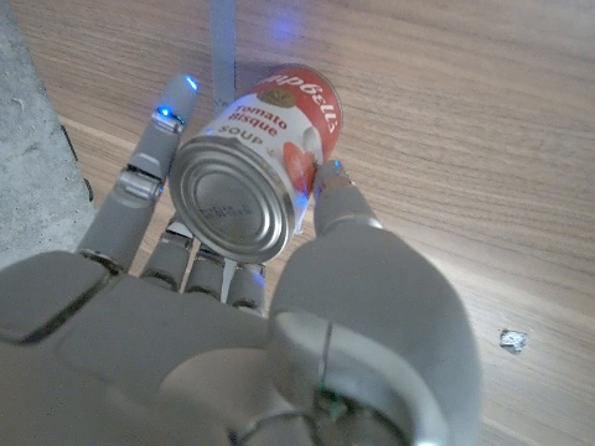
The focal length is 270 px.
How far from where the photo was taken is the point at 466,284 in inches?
9.51

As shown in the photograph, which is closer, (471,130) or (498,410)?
(471,130)

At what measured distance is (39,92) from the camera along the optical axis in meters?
0.25

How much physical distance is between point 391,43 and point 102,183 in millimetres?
348

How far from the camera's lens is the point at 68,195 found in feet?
1.04

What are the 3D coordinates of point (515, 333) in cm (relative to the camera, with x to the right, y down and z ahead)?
(17.5, 8.5, 25.7)

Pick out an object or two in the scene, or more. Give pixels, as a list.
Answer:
- tomato soup can (258, 157)

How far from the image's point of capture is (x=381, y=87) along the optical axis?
175mm

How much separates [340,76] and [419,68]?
0.04 m

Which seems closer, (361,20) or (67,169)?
(361,20)

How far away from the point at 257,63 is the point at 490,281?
0.23 meters

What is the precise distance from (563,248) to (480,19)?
14.2 cm

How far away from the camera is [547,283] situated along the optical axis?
22.1 centimetres

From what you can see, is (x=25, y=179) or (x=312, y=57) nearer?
(x=312, y=57)

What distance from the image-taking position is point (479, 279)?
236 mm

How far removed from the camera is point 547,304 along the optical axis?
23.0 cm

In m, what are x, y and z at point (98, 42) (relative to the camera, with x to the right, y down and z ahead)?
(-0.168, -0.141, 0.210)

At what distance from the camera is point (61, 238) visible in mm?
324
